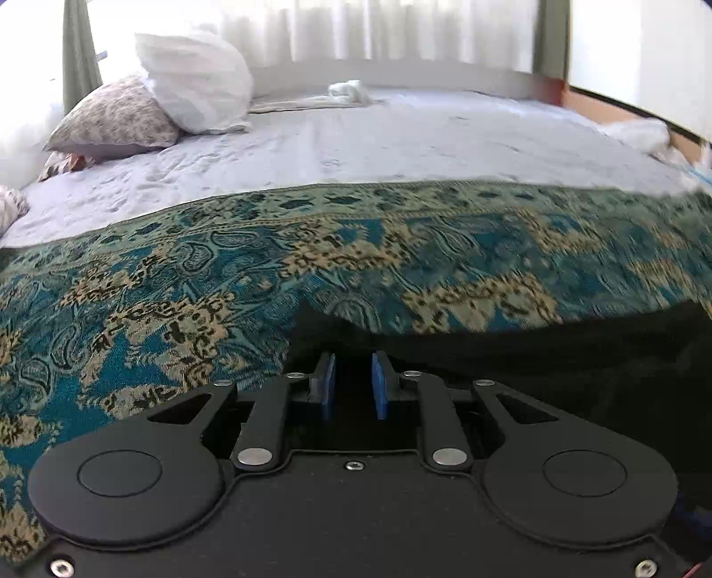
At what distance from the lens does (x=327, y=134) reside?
59.7 cm

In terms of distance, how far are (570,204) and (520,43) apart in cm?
137.1

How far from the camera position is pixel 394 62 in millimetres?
1178

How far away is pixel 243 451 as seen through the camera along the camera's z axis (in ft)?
0.196

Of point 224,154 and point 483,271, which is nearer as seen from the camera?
point 483,271

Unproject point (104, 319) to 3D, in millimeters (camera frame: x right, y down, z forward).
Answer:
(-195, 31, 204)

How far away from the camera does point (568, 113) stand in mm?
1016

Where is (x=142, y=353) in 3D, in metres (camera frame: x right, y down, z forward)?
(-0.138, 0.048, 0.180)

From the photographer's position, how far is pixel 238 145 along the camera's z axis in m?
0.576

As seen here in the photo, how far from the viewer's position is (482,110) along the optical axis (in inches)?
33.95

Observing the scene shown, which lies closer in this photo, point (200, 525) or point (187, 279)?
point (200, 525)

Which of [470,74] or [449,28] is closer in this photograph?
[449,28]

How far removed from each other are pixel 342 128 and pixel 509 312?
0.569 m

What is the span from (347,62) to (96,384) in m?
1.393

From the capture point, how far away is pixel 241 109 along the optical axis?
745 millimetres

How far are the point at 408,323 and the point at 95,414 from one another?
204 millimetres

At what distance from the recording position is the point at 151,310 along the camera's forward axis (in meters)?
0.212

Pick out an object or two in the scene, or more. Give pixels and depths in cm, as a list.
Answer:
- white pillow (195, 80): 61.7 cm
- patterned pillow (111, 119): 59.5 cm
- blanket (177, 289): 23.1 cm
- pale sheet (400, 147): 51.4 cm
- pants (534, 355): 15.5 cm
